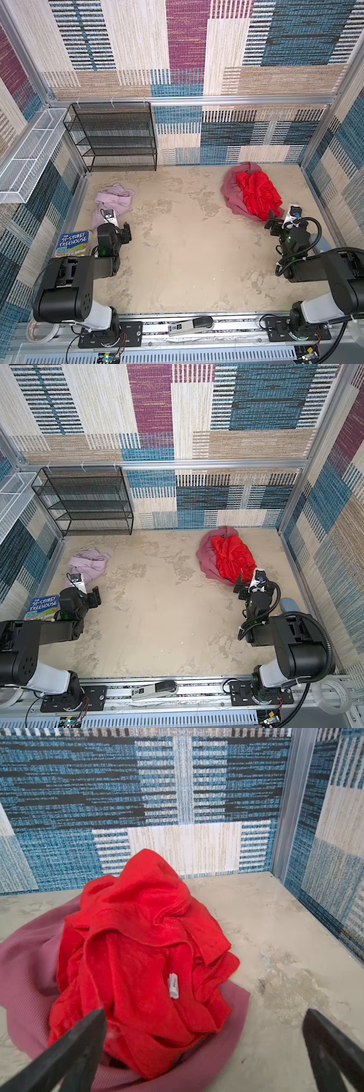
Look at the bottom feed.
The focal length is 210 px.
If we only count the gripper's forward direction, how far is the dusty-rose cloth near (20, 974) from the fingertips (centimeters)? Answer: 7.1 centimeters
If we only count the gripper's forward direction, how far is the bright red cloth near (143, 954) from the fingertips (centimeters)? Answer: 9.5 centimeters
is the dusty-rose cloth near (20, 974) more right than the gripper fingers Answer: no
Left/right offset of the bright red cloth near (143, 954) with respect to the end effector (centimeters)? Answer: left: 5.6 centimeters
